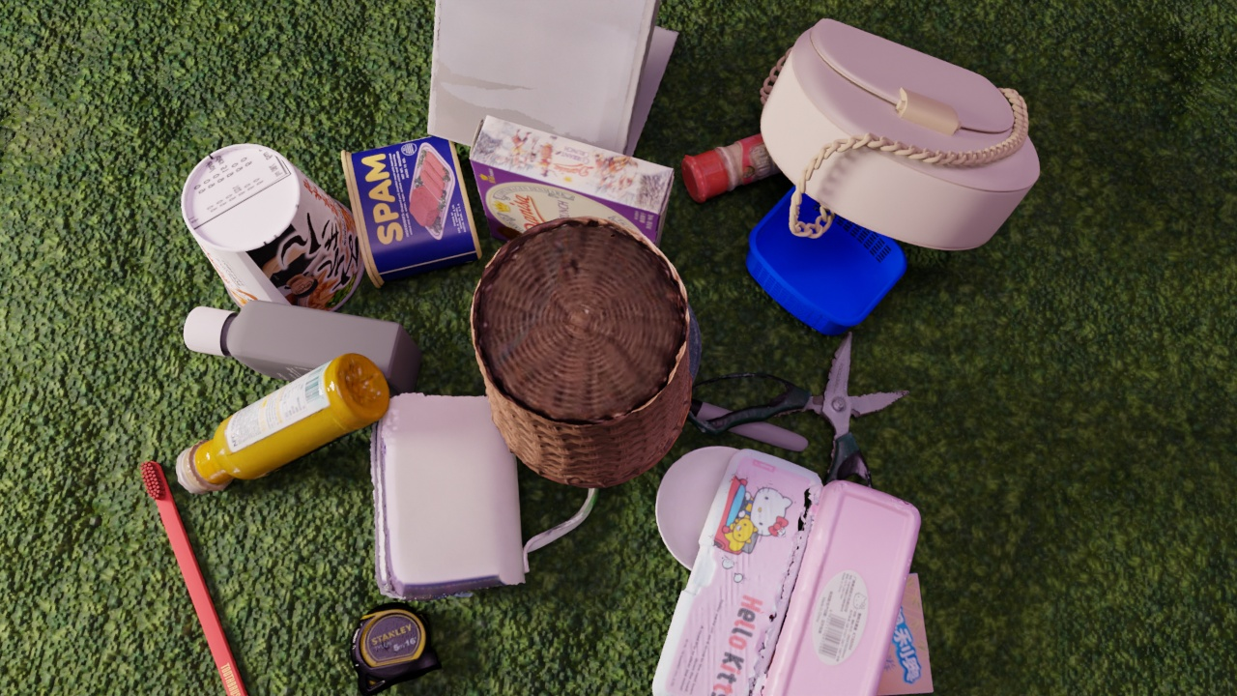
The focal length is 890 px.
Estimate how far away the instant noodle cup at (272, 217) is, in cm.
70.3
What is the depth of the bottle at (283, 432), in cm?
65.9
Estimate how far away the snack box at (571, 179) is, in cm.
70.3
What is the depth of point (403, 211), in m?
0.719
